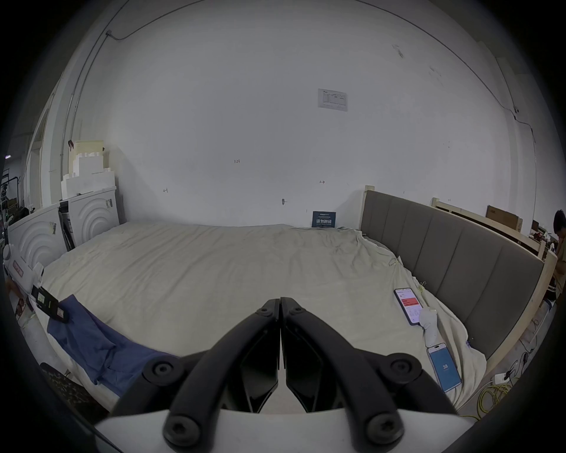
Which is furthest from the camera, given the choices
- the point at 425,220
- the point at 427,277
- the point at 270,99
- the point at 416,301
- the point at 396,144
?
the point at 396,144

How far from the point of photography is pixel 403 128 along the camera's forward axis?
98.9 cm

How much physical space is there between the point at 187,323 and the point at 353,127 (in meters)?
1.419

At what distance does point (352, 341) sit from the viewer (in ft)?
1.086

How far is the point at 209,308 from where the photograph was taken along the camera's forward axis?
0.423 metres

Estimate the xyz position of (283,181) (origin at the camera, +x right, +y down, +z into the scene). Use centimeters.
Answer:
(0.1, -31.8, 114.7)

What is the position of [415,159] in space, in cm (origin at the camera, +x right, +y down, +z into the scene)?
(112.6, -57.3, 106.5)

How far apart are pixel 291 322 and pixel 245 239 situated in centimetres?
87.0

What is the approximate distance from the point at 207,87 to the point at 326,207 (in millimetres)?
1330

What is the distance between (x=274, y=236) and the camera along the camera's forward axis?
97.6 cm

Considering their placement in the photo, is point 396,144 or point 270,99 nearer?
point 270,99

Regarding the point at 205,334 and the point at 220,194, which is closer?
the point at 205,334

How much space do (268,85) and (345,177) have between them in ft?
2.912

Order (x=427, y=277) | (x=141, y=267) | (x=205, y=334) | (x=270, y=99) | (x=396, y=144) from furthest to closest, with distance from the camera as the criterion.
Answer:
(x=396, y=144), (x=270, y=99), (x=141, y=267), (x=427, y=277), (x=205, y=334)

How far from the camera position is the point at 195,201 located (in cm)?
118.3

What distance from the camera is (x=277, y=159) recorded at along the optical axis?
1101 mm

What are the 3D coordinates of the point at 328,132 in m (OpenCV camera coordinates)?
(0.320, -0.666, 1.038)

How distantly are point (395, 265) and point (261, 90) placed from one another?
1354 mm

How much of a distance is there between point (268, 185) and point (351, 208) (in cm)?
64.0

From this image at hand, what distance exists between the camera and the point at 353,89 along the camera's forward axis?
3.013 ft

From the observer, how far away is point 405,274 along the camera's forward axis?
535mm

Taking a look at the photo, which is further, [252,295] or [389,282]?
[389,282]

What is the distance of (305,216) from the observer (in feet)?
4.011
